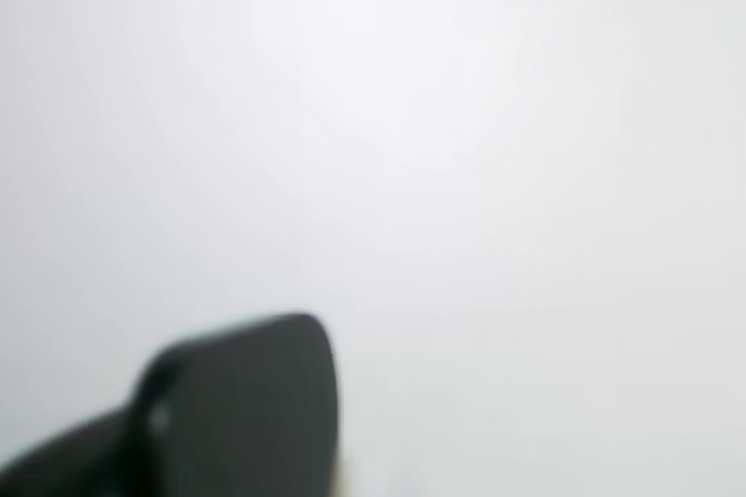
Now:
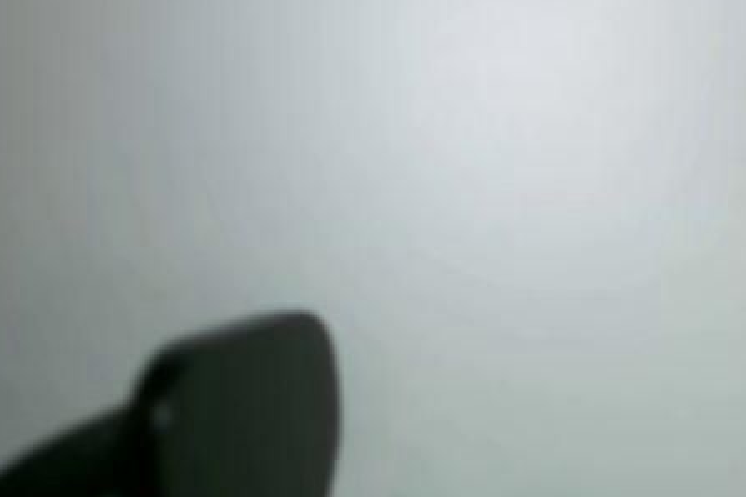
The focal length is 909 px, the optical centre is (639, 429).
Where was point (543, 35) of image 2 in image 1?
[40, 68]
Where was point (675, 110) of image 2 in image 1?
[231, 132]
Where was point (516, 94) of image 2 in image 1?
[15, 146]
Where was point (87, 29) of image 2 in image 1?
out of view
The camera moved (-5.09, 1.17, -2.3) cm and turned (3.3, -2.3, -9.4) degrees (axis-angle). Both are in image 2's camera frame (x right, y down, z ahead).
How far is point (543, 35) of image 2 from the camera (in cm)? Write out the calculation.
Match in image 1: (40, 68)
Lens distortion: small
Corrected for the turn = (40, 68) rotated by (-3.3, 2.3, 9.4) degrees = (163, 50)
Shift in x = 163 - 543 = -380 px
Pixels from centre = 163 - 639 = -476 px
Depth = (focal length * move right - pixels from centre * move ahead) / shift = (909 * (-5.09) - (-476) * (-2.3)) / (-380) = (-4626.81 - 1094.8) / (-380) = -5721.61 / (-380) = 15.1 cm
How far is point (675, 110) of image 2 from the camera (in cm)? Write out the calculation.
Match in image 1: (231, 132)
Lens distortion: small
Corrected for the turn = (231, 132) rotated by (-3.3, 2.3, 9.4) degrees = (329, 136)
Shift in x = 329 - 675 = -346 px
Pixels from centre = 329 - 639 = -310 px
Depth = (focal length * move right - pixels from centre * move ahead) / shift = (909 * (-5.09) - (-310) * (-2.3)) / (-346) = (-4626.81 - 713) / (-346) = -5339.81 / (-346) = 15.4 cm
